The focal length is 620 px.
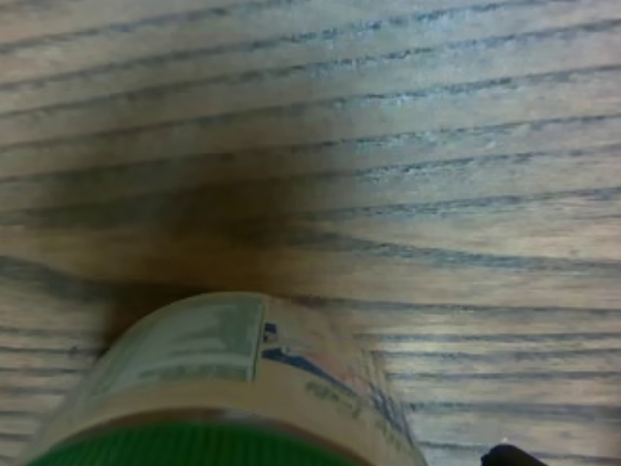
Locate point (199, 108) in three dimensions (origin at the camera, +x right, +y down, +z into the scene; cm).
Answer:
(-2.2, -2.5, 12.1)

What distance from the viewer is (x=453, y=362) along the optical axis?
5.14 inches

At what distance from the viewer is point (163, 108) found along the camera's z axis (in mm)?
120

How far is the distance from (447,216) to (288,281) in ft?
0.111

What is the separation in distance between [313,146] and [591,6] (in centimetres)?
5.7

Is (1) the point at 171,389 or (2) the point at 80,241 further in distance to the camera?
(2) the point at 80,241

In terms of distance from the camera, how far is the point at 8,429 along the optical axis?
0.128 metres

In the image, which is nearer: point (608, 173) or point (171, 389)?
point (171, 389)

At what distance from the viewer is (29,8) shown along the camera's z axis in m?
0.116

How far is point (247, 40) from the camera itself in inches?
4.71

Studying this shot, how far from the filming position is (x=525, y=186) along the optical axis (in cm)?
12.6

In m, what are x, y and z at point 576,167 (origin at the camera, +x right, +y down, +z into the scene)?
(0.051, -0.012, 0.126)

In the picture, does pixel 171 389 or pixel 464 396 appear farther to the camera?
pixel 464 396

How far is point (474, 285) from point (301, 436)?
7.3 cm

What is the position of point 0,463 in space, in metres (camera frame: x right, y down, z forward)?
(-0.070, 0.052, 0.129)

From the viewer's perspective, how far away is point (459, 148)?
12.5 cm

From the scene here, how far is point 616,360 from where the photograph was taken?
132 millimetres

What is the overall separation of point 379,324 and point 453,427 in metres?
0.027

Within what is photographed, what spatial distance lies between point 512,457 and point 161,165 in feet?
0.264

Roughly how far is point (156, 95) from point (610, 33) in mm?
86

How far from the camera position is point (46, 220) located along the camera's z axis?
0.122 m
